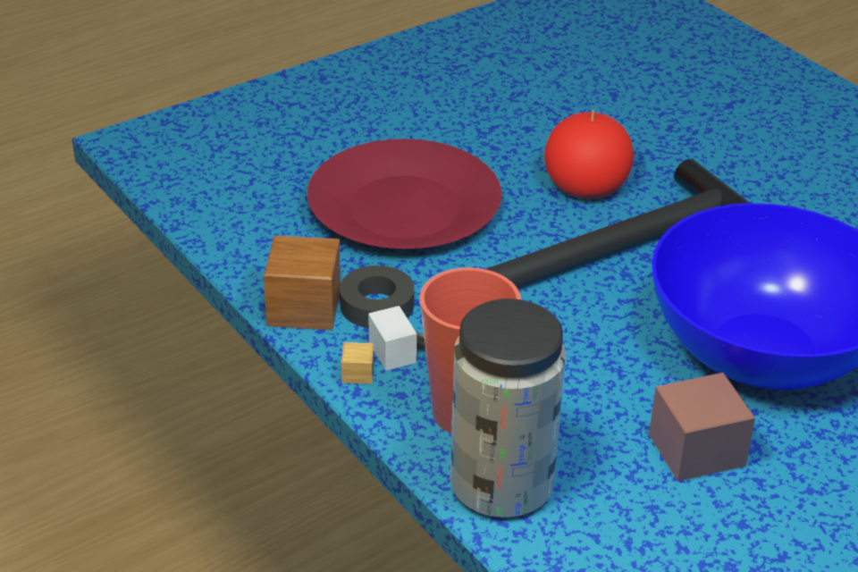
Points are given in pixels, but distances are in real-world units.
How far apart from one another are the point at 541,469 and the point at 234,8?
210.0 cm

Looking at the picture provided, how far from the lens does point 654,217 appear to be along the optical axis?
53.19 inches

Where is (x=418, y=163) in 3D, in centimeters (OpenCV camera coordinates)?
(-1.0, -11.6, 144.1)

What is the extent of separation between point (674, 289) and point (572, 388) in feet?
0.42

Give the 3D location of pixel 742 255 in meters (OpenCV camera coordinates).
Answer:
(0.265, -0.026, 1.290)

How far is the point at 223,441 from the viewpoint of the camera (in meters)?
2.04

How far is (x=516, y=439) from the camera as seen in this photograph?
1.04 meters

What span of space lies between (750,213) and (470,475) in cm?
37.1

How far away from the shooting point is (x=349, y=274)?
1.29 meters

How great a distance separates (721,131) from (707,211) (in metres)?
0.27

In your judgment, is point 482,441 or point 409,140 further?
point 409,140

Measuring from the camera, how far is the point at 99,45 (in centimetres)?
288.2

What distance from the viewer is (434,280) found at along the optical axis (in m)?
1.13

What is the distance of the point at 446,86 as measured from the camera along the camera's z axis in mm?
1574

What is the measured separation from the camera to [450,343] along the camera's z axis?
1098 millimetres

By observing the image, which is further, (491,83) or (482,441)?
(491,83)

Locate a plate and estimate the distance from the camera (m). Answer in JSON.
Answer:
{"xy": [404, 193], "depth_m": 1.412}

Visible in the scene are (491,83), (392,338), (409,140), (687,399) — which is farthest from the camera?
(491,83)

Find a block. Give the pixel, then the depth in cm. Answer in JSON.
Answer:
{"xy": [357, 363], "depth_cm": 119.3}
